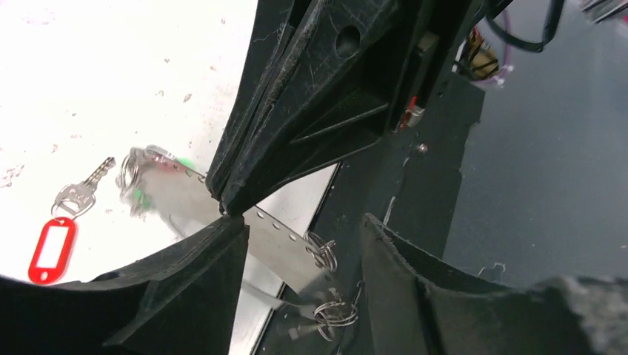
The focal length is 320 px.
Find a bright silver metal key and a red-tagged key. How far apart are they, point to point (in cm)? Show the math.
Bright silver metal key: at (75, 200), depth ≈ 24.8 cm
Red-tagged key: at (49, 262), depth ≈ 22.9 cm
Difference in the image plane ≈ 4.5 cm
Depth difference = 24.8 − 22.9 = 1.9 cm
Straight-line distance = √(difference in the image plane² + depth difference²) = √(4.5² + 1.9²) = 4.9 cm
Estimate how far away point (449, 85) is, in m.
0.401
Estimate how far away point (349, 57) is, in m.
0.098
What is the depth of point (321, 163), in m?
0.147
